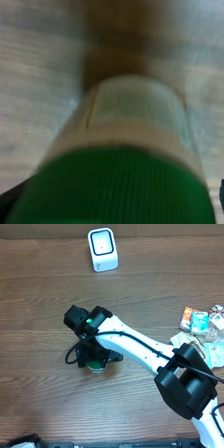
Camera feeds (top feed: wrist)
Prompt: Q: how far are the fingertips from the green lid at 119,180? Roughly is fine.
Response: About 0.04 m.

